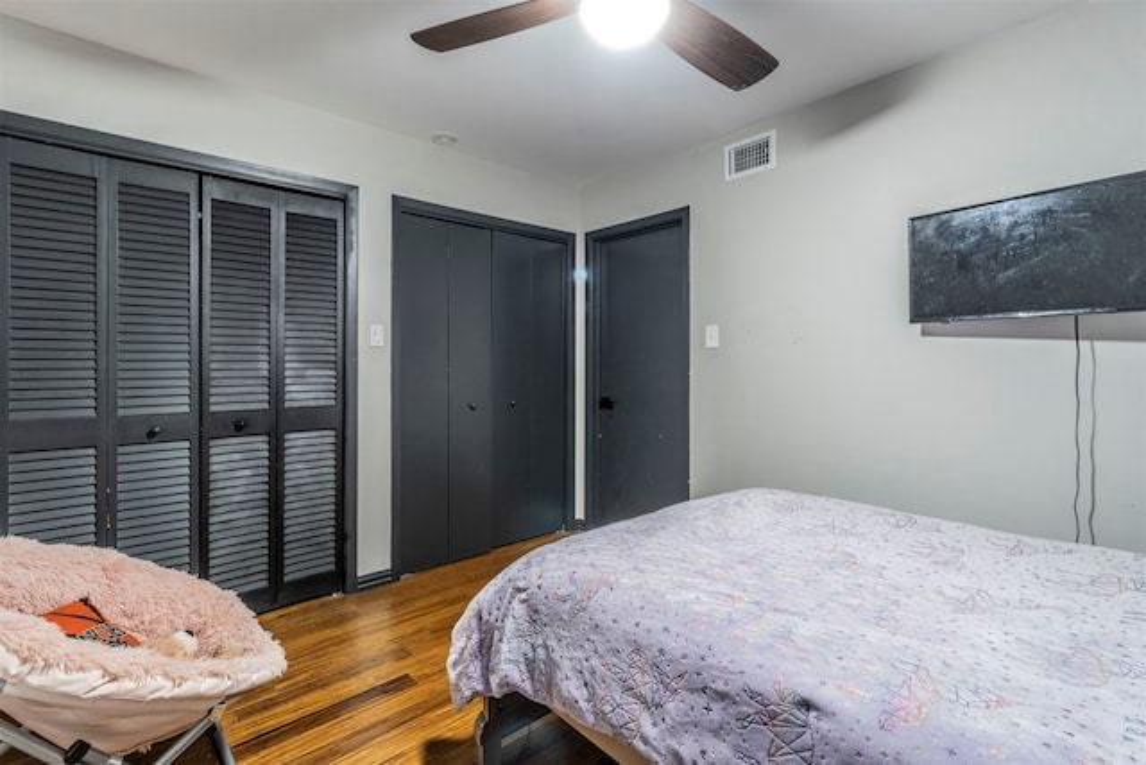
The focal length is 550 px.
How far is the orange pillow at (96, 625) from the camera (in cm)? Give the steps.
Edge pixels: (41, 616), (141, 644)
Actual size: about 26.5 cm
Size in pixels = sqrt((141 - 41)^2 + (644 - 616)^2) = 104 px
Distance = focal length * actual size / size in pixels = 550 * 26.5 / 104 = 140.1 cm
